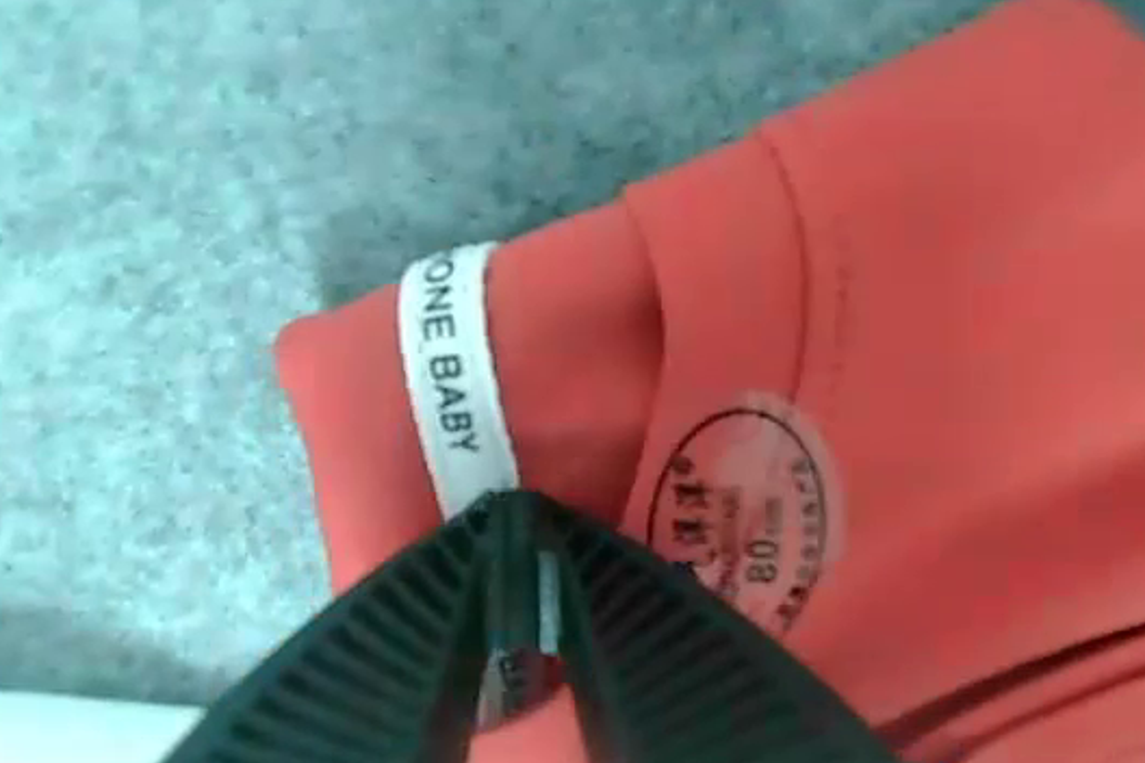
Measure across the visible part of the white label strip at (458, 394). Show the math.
Physical span ≈ 3.1 cm
Edges: (445, 253), (469, 505)
Span in pixels = sqrt((469 - 445)^2 + (505 - 253)^2) = 253 px
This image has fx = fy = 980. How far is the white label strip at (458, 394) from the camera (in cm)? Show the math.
Distance from the camera = focal length * physical span / span in pixels = 980 * 3.1 / 253 = 12.0 cm
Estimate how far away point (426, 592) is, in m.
0.107
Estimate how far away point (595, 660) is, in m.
0.098
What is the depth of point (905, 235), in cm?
11.2
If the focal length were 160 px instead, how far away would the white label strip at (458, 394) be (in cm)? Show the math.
Distance from the camera = focal length * physical span / span in pixels = 160 * 3.1 / 253 = 2.0 cm
